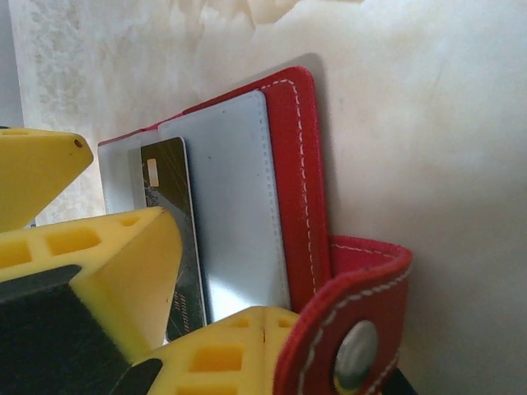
Projected onto the approach axis, the distance from the fingertips to the credit card at (163,158) comes to 48 millimeters.
Relative to my fingers, the credit card at (163,158) is on my left.
As shown by the wrist cam, the gripper reaches the credit card at (163,158) in aim by moving up.
